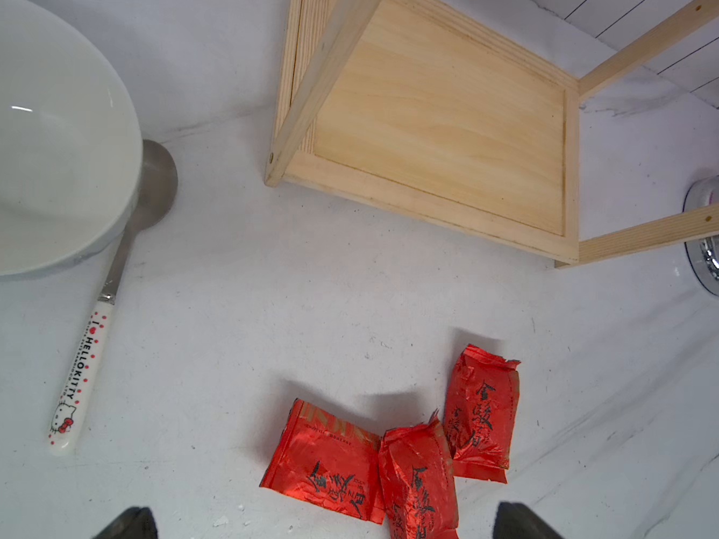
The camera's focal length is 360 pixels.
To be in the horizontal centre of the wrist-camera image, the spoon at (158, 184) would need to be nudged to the right.
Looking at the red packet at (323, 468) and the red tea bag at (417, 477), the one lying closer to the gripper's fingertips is the red packet.
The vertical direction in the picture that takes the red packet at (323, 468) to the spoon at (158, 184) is up.
